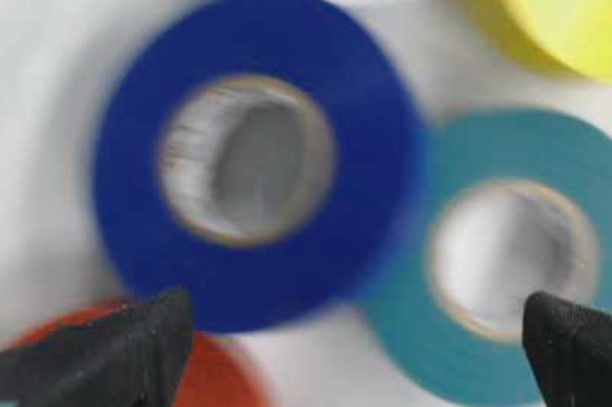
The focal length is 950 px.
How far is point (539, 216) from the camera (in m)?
0.23
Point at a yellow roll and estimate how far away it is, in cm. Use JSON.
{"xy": [573, 0], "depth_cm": 19.9}
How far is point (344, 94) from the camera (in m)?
0.19
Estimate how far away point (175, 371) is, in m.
0.16
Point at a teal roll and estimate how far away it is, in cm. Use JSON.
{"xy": [560, 167], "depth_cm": 21.2}
